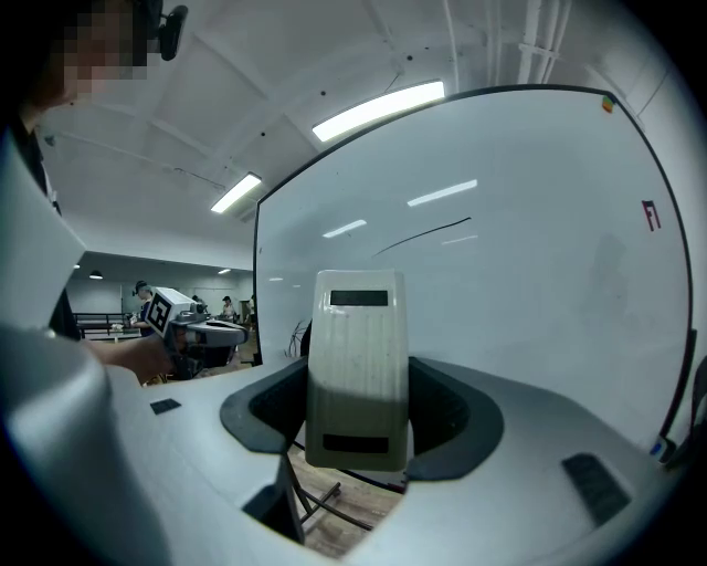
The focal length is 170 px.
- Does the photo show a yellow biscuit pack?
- No.
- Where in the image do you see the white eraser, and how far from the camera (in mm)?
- <357, 371>, 76mm
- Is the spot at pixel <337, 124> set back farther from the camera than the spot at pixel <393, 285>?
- Yes.
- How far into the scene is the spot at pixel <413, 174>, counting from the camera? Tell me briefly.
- The range from the camera to the spot at pixel <413, 174> is 283mm.
